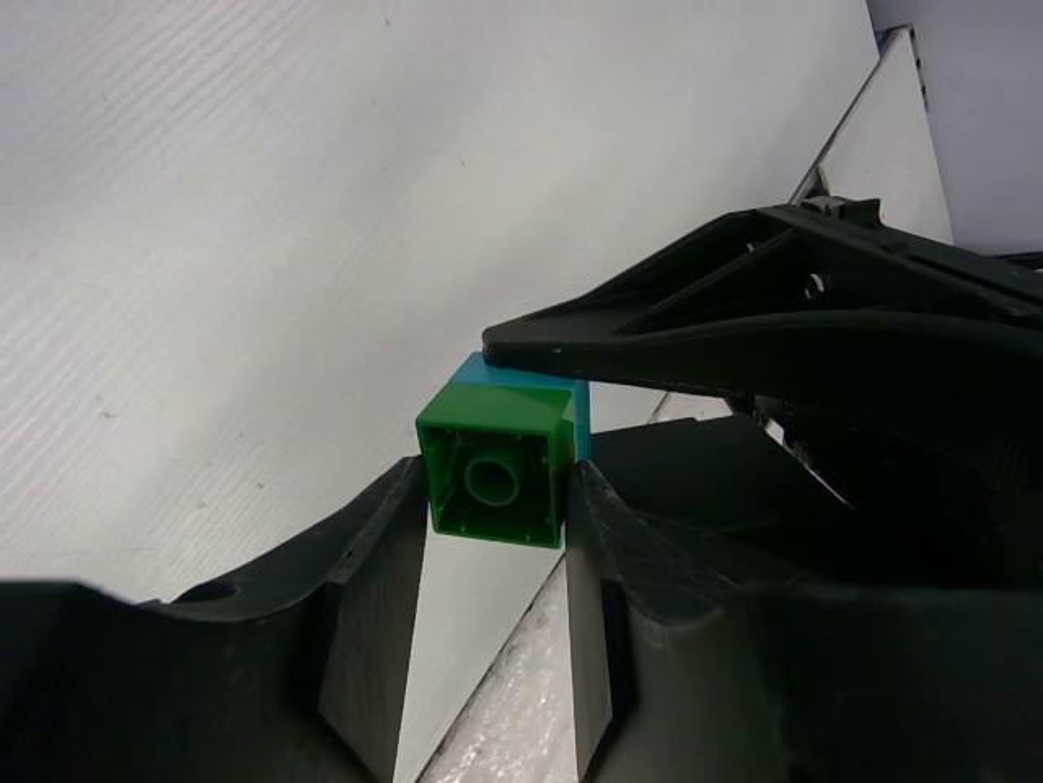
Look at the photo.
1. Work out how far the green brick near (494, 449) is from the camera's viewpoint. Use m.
about 0.142 m
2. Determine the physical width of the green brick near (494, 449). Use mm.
about 31 mm
